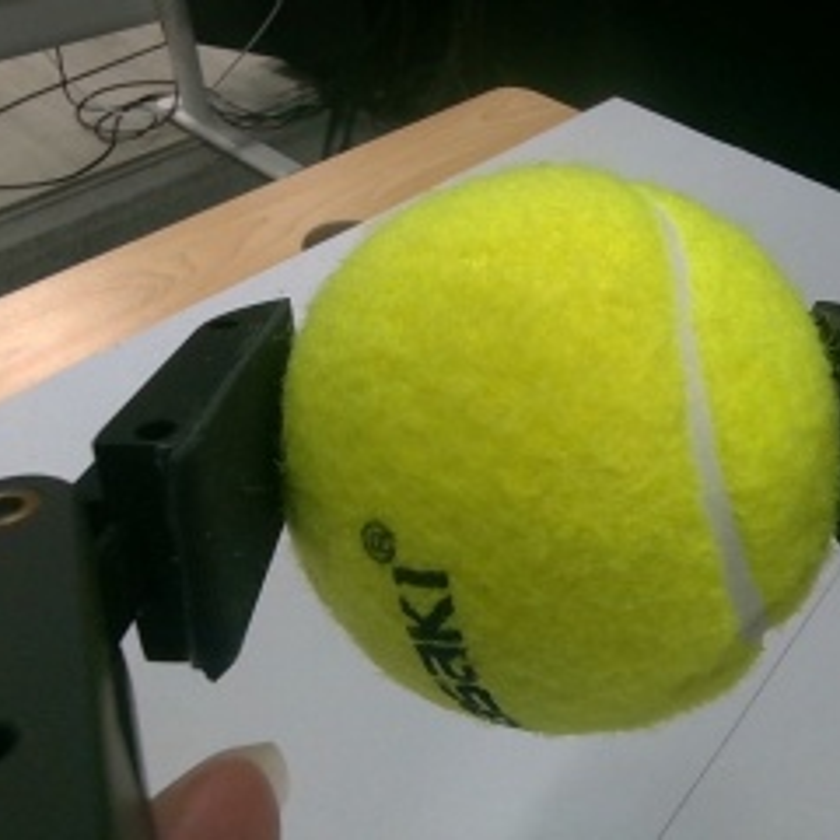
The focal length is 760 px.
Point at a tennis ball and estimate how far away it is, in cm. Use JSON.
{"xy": [565, 467], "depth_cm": 7.4}
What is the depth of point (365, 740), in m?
0.228
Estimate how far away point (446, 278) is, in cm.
7.9
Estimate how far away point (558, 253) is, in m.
0.078
